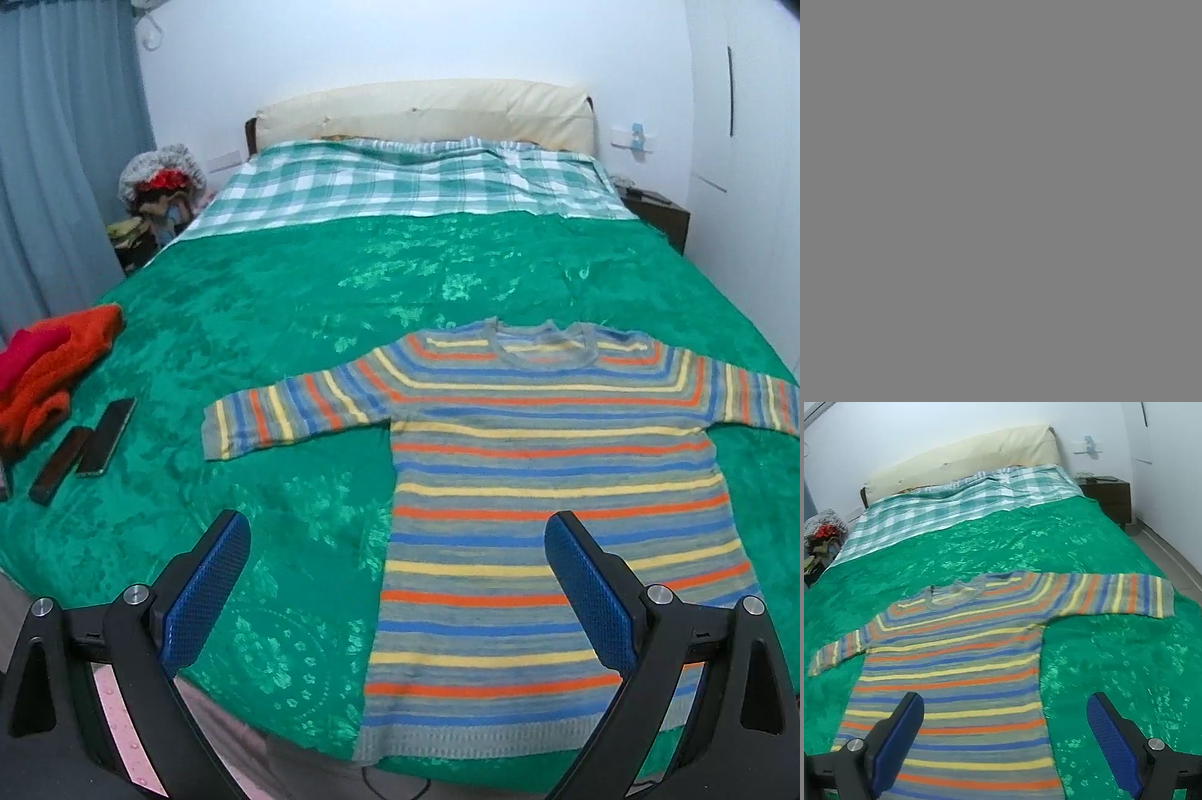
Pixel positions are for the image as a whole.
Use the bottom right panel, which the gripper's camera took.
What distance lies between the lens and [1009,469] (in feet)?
4.910

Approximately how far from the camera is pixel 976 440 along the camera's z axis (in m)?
1.494

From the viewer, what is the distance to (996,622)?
0.455 meters

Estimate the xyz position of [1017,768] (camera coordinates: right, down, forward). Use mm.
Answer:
(17, 196, 230)

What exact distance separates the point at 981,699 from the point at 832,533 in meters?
2.407

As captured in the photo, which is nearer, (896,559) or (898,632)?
(898,632)

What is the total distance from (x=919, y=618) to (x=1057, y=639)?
1.060 ft

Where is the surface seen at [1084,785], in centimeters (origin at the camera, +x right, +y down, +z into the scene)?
(9.1, 20.1, 19.4)

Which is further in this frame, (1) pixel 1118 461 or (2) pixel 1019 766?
(1) pixel 1118 461

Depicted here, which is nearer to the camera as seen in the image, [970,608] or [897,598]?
[970,608]

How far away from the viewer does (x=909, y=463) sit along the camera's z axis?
159.7 centimetres

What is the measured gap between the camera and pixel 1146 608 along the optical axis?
0.374m

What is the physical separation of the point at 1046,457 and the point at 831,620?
1.632m

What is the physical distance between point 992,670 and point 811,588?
1500 mm

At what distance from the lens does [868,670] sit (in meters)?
0.428

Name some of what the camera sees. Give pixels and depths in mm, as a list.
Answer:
- nightstand (1109, 494): 1445 mm

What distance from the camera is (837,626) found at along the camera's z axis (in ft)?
2.074

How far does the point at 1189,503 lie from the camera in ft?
3.120
